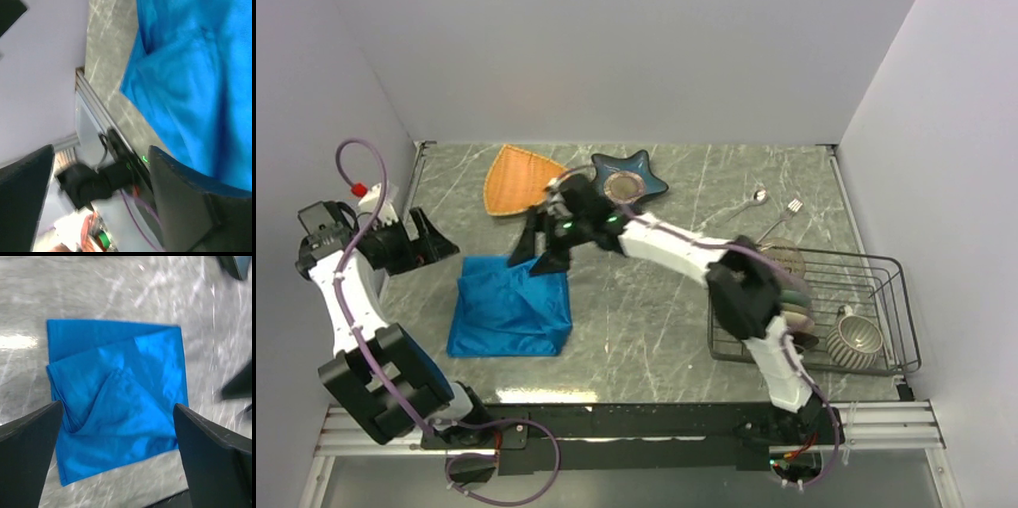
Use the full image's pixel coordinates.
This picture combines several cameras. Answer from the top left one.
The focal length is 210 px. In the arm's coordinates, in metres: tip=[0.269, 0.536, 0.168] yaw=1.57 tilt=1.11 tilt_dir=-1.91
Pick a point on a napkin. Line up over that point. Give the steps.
Napkin: pixel (198, 79)
Going straight down, the gripper lands at: (229, 107)
Offset right in the image ≈ -0.043 m
Offset up in the image ≈ 0.015 m
Image right, in the arm's axes = (cos(yaw), sin(yaw)) = (cos(1.57), sin(1.57)) = (0.001, 1.000)
Image up, in the arm's axes = (-sin(yaw), cos(yaw)) = (-1.000, 0.001)
Move = offset right * image right + offset up * image up = -0.043 * (0.001, 1.000) + 0.015 * (-1.000, 0.001) = (-0.015, -0.043) m
Goal = tip + move = (0.269, 0.536) + (-0.015, -0.043) = (0.254, 0.493) m
Length of the move = sqrt((-0.015)^2 + (-0.043)^2) = 0.046 m
Lined up to begin with (within 0.02 m)? 0.046 >= 0.02, so no
